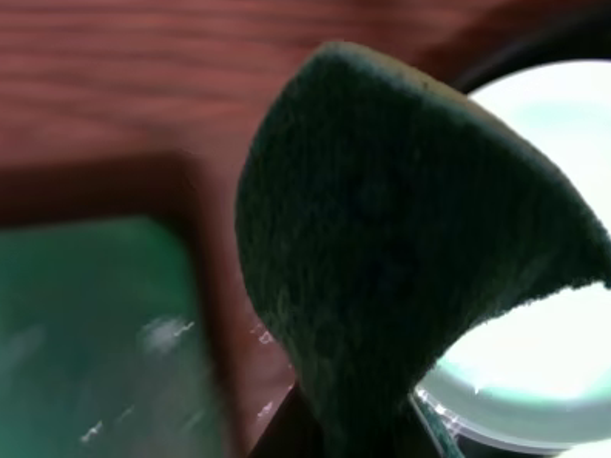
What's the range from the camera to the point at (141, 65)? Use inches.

It's roughly 10.0 in from the lens.

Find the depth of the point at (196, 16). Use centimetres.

I'd estimate 24.5 cm.

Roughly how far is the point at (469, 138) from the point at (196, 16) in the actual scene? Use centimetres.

Around 21.6 cm, point to point.

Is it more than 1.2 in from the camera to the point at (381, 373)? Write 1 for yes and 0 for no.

1

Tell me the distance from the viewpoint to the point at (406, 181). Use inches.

Somewhere near 2.5 in.

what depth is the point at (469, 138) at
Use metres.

The depth is 0.064 m.

